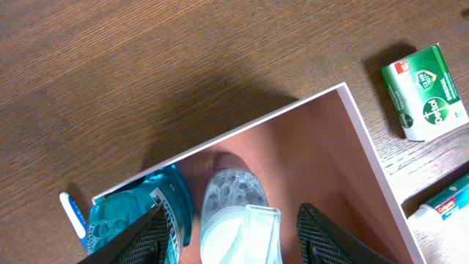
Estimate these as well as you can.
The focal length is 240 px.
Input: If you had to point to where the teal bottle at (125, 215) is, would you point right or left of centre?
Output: Left
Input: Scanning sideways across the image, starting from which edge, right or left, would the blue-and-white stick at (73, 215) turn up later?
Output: Right
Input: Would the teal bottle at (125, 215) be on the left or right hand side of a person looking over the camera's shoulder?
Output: Left
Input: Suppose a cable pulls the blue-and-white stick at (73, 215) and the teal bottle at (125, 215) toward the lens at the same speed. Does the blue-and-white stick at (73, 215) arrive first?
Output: No
